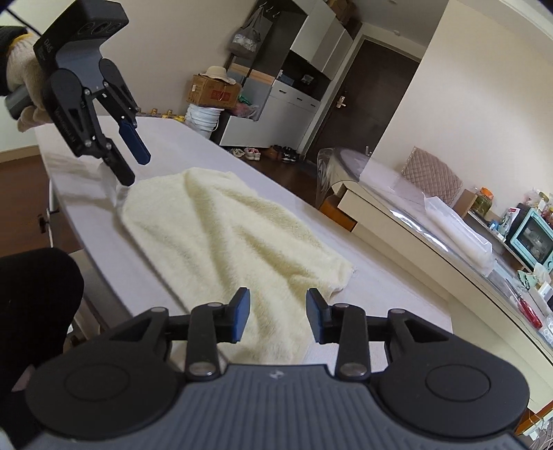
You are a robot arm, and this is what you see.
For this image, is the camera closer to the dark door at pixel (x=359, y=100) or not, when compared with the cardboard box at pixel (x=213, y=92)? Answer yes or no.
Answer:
no
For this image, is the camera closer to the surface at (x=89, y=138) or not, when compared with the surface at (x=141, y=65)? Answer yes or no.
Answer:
yes
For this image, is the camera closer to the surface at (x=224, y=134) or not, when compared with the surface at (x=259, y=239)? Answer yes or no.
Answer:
no
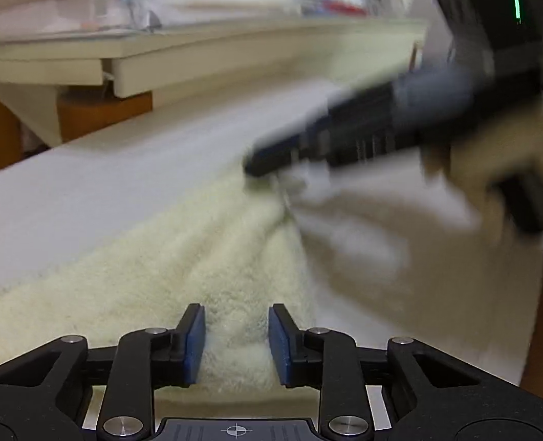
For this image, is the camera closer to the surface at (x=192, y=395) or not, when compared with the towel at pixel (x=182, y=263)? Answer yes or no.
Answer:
yes
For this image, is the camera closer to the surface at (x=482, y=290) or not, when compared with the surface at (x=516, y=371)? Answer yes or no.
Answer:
no
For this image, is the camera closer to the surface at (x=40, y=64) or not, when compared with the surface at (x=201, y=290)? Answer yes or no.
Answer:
no
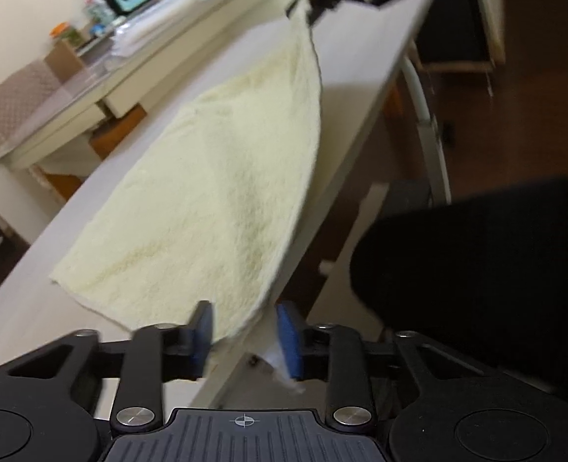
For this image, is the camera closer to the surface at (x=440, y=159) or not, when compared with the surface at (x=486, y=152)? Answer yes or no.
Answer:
yes
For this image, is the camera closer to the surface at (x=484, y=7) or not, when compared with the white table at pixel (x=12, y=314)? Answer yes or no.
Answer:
no
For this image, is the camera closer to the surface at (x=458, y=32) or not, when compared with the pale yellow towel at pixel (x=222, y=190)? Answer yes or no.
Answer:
no
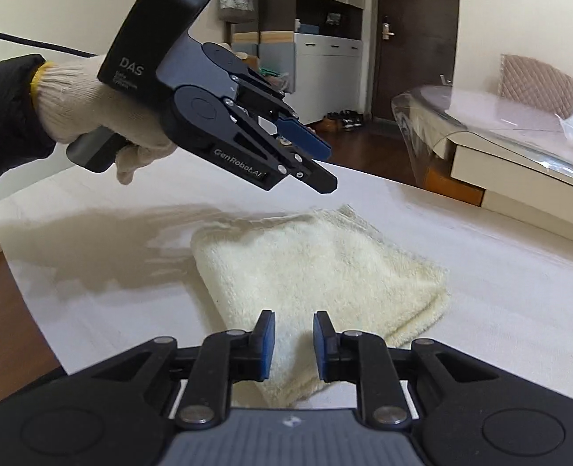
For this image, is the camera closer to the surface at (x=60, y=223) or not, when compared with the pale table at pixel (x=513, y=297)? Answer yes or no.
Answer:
no
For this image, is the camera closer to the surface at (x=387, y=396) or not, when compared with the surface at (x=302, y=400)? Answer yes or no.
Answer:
yes
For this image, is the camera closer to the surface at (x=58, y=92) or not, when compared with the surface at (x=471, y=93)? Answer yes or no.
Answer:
yes
